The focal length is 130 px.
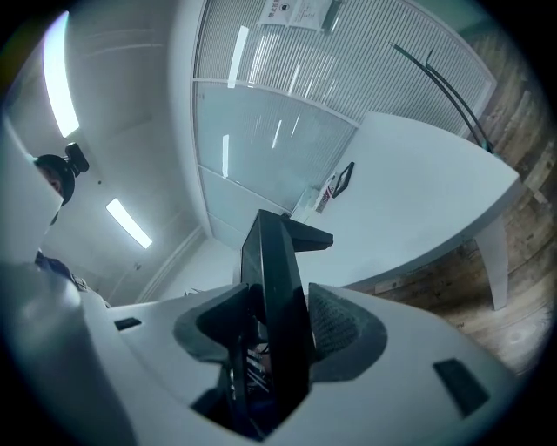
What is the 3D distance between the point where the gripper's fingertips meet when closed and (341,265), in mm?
219

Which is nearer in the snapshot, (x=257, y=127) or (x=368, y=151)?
(x=368, y=151)

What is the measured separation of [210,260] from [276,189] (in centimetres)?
279.2

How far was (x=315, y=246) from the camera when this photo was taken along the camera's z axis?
0.134m

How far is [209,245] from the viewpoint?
333.4 cm

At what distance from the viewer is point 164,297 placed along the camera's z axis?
8.082 ft

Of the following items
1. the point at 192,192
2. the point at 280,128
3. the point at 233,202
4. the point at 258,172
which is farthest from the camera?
the point at 192,192

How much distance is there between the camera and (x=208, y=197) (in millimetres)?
2127

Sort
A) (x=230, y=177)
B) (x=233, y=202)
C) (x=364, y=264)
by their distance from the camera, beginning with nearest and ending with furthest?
1. (x=364, y=264)
2. (x=230, y=177)
3. (x=233, y=202)

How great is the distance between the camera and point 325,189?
0.719 metres

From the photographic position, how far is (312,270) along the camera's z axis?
40.5 cm

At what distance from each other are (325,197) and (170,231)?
326.9cm

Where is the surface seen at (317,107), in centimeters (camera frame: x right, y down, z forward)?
(27.8, -81.7, 75.3)

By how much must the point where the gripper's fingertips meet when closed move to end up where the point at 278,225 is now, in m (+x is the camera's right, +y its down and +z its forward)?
(0.007, -0.049, 0.013)

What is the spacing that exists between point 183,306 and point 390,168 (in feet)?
1.266

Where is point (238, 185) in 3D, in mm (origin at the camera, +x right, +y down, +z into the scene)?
(-521, -467, 1626)

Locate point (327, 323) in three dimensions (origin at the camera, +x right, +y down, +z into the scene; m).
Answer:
(0.031, 0.064, 0.067)

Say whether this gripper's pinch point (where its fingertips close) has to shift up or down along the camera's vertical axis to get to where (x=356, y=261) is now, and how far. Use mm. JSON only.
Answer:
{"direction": "down", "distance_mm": 23}

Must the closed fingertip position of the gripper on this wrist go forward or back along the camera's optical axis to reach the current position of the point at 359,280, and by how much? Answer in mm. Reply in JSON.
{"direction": "forward", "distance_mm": 80}

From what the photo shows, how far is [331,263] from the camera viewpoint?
0.315 meters

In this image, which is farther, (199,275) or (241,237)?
(199,275)

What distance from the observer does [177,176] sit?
6.752 ft

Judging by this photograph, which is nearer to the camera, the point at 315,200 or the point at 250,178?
the point at 315,200

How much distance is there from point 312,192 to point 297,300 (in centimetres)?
116.4

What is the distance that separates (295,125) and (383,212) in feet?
3.352

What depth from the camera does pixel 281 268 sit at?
0.101m

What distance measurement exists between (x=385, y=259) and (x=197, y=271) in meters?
3.780
